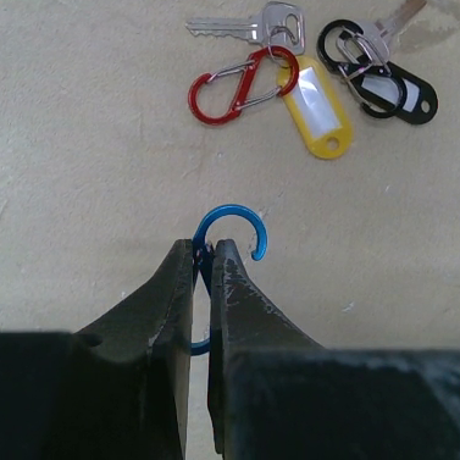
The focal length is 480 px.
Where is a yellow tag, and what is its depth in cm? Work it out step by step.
Location: (315, 106)
Edge pixels: (299, 73), (337, 156)
Span in the image = √((337 − 299)² + (156 − 73)²) = 91 px
True span ≈ 4.1 cm
Distance = focal length × true span ÷ span in the image = 480 × 4.1 ÷ 91 = 21.6 cm
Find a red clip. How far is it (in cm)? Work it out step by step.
Location: (249, 66)
Edge pixels: (192, 109), (296, 60)
Span in the image = √((296 − 192)² + (109 − 60)²) = 115 px
True span ≈ 5.1 cm
Distance = focal length × true span ÷ span in the image = 480 × 5.1 ÷ 115 = 21.3 cm
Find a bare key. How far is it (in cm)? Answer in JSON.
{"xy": [269, 27], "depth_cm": 21.1}
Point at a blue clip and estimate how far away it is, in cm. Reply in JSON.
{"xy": [204, 255], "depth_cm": 13.3}
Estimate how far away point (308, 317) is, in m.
0.218
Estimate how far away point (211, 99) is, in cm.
20.6
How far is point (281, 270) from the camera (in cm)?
21.4
